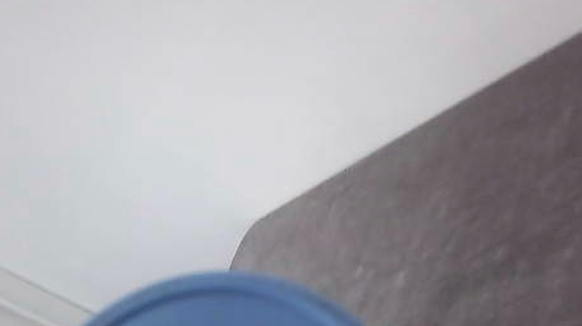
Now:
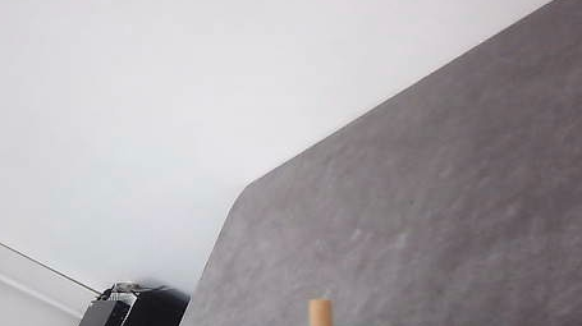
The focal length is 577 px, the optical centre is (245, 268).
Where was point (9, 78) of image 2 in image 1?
[29, 123]
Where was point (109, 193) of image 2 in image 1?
[122, 229]
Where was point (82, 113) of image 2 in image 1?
[97, 155]
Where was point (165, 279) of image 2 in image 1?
hidden
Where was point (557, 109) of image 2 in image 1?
[540, 159]
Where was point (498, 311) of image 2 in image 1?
out of view
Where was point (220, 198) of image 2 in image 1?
[229, 234]
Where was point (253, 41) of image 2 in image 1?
[259, 91]
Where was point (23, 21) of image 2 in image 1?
[44, 72]
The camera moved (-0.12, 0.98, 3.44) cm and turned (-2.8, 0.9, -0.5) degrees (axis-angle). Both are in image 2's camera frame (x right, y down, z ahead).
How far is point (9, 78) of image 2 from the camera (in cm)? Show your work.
Same point in image 1: (29, 123)
Lens distortion: small
Without the rotation = (29, 123) rotated by (2.8, -0.9, 0.5) degrees = (17, 90)
Disparity in y = 90 - 78 = 12 px
Pixels from centre = 90 - 268 = -178 px
Depth = (focal length * move down - pixels from centre * move ahead) / disparity = (577 * 0.98 - (-178) * 3.44) / 12 = (565.46 - (-612.32)) / 12 = 1177.78 / 12 = 98.1 cm
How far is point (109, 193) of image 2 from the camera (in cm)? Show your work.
Same point in image 1: (122, 229)
Lens distortion: small
Without the rotation = (122, 229) rotated by (2.8, -0.9, 0.5) degrees = (112, 199)
Disparity in y = 199 - 193 = 6 px, too small to triangulate
Depth ~ 124.1 cm
